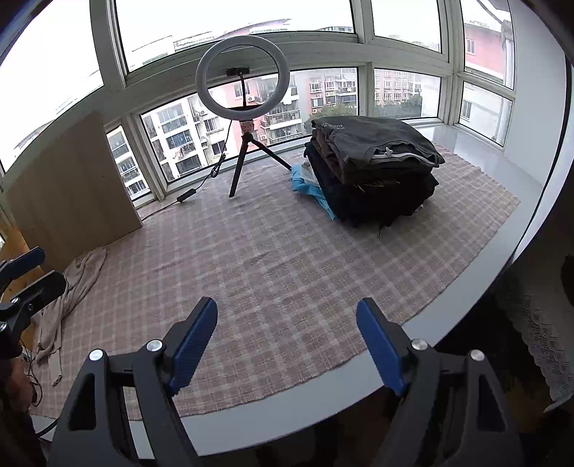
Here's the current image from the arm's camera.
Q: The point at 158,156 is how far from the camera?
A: around 70.8 cm
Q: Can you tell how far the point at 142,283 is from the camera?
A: around 49.1 cm
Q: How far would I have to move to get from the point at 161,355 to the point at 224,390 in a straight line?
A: around 28.1 cm
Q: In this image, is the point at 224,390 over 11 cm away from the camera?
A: yes
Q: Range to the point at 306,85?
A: around 72.9 cm
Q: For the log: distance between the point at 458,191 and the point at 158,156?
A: around 102.8 cm
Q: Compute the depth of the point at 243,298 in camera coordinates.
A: around 40.3 cm
